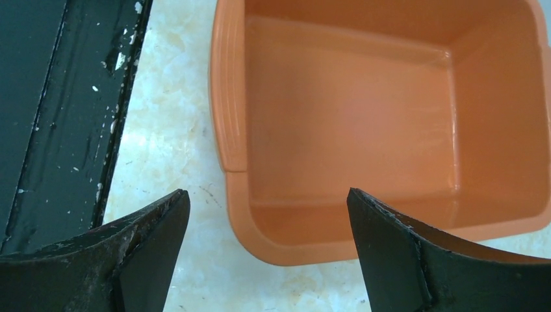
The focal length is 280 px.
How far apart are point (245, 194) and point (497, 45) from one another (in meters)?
0.386

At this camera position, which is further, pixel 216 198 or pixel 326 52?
pixel 326 52

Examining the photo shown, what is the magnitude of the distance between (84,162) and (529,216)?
46.1 cm

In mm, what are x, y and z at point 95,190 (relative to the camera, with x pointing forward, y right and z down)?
(261, -169, 31)

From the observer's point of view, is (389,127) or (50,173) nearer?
(50,173)

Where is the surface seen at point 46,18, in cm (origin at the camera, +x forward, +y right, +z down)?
(25.4, -21.0, -12.7)

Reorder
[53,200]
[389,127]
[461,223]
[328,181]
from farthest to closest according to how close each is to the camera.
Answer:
[389,127] → [328,181] → [461,223] → [53,200]

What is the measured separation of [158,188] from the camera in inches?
11.06

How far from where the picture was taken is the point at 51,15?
25.5 cm

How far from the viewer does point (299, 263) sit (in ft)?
0.693

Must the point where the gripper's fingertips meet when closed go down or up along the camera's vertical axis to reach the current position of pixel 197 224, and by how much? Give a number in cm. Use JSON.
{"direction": "down", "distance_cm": 4.8}

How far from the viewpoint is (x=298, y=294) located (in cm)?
32.0

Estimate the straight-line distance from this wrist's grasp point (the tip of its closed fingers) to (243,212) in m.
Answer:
0.057

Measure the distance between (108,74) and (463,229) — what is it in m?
0.374

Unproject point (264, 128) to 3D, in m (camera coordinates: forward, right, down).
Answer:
(0.318, -0.012, -0.033)

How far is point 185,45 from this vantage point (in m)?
0.299

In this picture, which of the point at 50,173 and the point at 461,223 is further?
the point at 461,223

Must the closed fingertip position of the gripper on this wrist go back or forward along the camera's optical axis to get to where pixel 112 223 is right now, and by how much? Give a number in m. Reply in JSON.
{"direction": "back", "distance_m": 0.054}

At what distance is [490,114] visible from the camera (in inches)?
14.41

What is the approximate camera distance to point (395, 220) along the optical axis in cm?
9.9

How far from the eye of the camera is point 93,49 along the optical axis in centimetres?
26.8

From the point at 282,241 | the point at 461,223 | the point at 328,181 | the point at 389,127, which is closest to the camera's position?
the point at 282,241

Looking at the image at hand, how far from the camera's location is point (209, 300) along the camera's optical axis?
11.37 inches

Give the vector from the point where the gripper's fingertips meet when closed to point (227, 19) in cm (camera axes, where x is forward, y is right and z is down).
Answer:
(5.5, -3.2, -12.2)

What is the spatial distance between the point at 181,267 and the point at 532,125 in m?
0.428

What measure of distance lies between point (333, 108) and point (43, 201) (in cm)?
31.2

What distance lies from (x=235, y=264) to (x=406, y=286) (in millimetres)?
242
